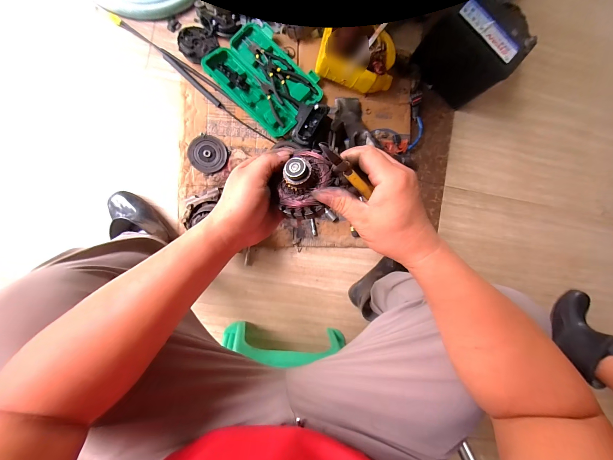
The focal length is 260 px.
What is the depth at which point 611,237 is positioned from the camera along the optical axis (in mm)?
963

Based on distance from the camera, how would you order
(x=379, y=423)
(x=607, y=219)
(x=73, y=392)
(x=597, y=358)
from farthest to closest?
(x=607, y=219)
(x=597, y=358)
(x=379, y=423)
(x=73, y=392)

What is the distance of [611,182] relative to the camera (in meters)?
1.00

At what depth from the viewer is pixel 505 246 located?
89.2 centimetres

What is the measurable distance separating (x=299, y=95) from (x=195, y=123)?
0.32 meters

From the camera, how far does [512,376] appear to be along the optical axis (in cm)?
24.4

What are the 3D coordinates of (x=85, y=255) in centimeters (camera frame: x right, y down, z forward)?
(-31.2, 3.6, 36.6)

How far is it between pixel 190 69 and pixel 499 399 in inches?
38.29

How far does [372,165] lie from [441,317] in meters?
0.17

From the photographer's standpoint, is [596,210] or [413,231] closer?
[413,231]

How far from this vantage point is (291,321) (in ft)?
2.59

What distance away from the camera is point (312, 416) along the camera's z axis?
332 millimetres

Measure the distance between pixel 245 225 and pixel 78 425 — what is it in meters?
0.22

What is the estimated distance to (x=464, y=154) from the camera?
866mm

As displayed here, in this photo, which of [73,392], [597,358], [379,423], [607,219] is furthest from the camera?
[607,219]

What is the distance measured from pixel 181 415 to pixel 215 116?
2.375ft

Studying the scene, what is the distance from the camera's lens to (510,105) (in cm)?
91.2

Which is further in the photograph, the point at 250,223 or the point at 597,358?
the point at 597,358

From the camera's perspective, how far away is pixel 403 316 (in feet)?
1.46

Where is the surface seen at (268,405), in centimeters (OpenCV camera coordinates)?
(-5.2, 23.9, 35.3)

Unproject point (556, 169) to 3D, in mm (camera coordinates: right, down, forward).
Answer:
(907, -221, 938)

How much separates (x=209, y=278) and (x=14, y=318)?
203 millimetres

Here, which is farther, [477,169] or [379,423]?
[477,169]
